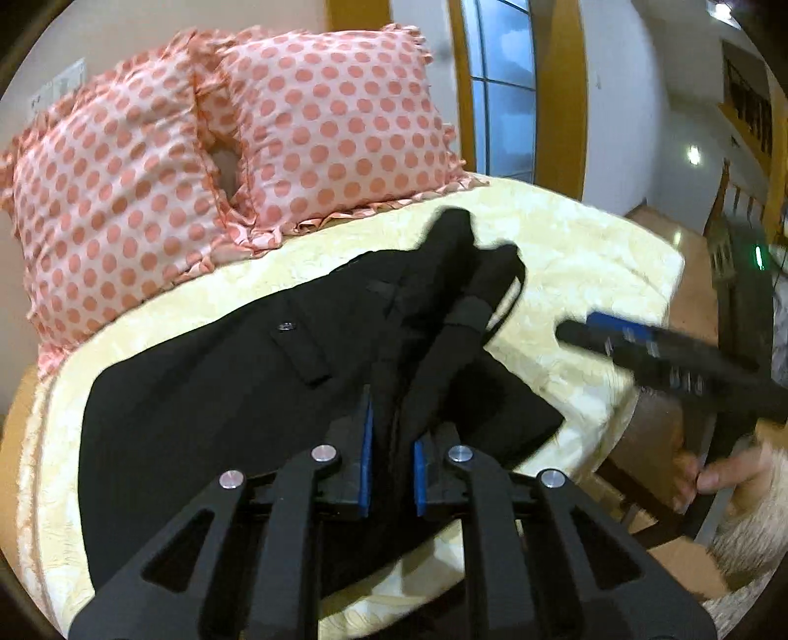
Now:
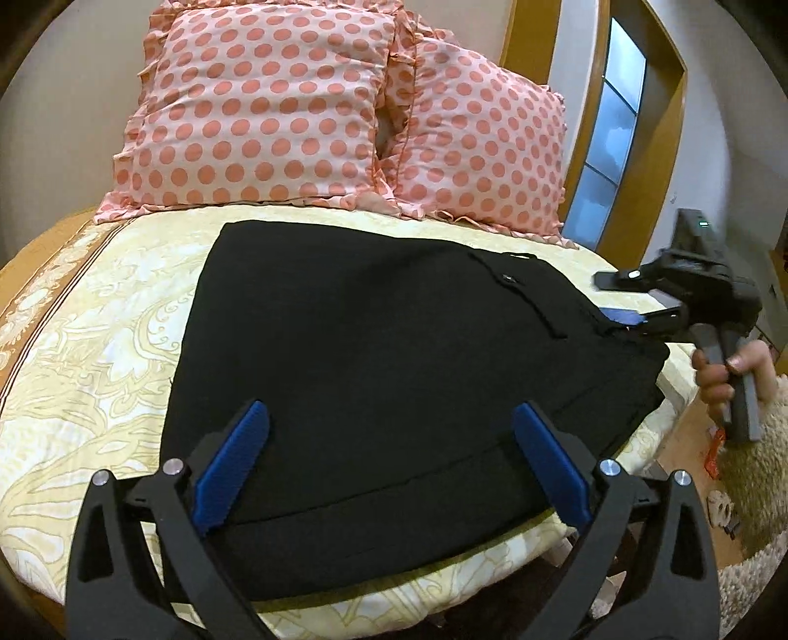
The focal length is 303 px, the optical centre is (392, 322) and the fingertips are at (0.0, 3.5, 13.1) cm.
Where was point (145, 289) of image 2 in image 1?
[74, 449]
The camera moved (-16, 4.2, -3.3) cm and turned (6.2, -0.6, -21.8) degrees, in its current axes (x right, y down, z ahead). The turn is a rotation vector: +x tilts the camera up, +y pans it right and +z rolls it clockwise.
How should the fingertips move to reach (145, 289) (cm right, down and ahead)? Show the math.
In image 1: (74, 449)
Lens distortion: too large to triangulate
Depth by eye ≈ 17.8 cm
Right of the camera ≈ -19.6 cm
Down from the camera ≈ -2.6 cm
From the fingertips = (right, down, depth) − fingertips = (-19.6, -2.6, 17.8) − (0.0, 3.5, 13.1) = (-19.6, -6.1, 4.7) cm
Would the fingertips close on that exact spot? no
